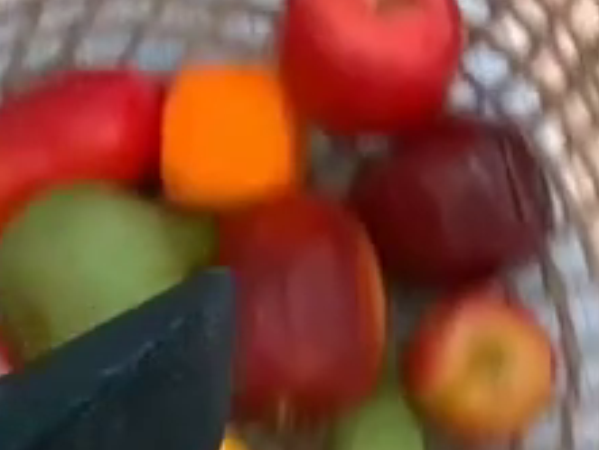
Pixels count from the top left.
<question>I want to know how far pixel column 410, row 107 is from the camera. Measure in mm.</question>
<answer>350 mm</answer>
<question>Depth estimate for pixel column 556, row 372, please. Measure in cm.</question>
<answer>37.7 cm</answer>
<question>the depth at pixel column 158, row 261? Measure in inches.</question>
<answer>13.1 in</answer>
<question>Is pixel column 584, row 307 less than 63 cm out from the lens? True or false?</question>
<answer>true</answer>
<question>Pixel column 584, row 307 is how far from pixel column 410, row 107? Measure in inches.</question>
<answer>4.7 in</answer>
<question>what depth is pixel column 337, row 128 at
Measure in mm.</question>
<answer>366 mm</answer>
